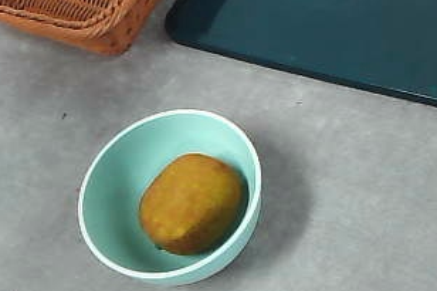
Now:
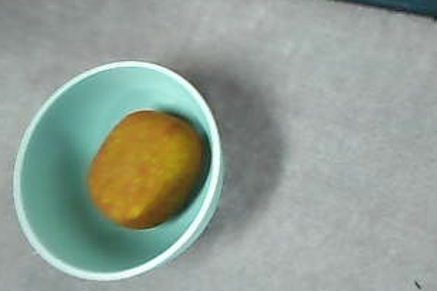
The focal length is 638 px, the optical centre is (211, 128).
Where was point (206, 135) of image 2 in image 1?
[246, 180]
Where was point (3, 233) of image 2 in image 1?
[50, 258]
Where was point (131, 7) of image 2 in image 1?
[189, 84]
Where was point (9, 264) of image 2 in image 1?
[51, 285]
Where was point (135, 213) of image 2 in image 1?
[180, 233]
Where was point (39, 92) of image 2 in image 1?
[100, 144]
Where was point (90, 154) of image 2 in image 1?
[141, 191]
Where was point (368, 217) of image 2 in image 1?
[383, 263]
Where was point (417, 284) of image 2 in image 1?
out of view
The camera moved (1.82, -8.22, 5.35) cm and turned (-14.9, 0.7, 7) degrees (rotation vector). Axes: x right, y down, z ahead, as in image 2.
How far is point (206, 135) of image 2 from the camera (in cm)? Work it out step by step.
In image 1: (246, 180)
Lens distortion: small
Without the rotation = (246, 180) rotated by (14.9, -0.7, -7) degrees = (234, 9)
Shift in y = 9 - 135 = -126 px
Pixels from centre = 9 - 128 = -119 px
Depth = (focal length × move down - pixels from centre × move ahead) / shift = (638 × (-8.22) - (-119) × 5.35) / (-126) = (-5244.36 - (-636.65)) / (-126) = -4607.71 / (-126) = 36.6 cm
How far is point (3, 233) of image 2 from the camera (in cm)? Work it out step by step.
In image 1: (50, 258)
Lens distortion: small
Without the rotation = (50, 258) rotated by (14.9, -0.7, -7) degrees = (52, 110)
Shift in y = 110 - 233 = -123 px
Pixels from centre = 110 - 128 = -18 px
Depth = (focal length × move down - pixels from centre × move ahead) / shift = (638 × (-8.22) - (-18) × 5.35) / (-123) = (-5244.36 - (-96.3)) / (-123) = -5148.06 / (-123) = 41.9 cm
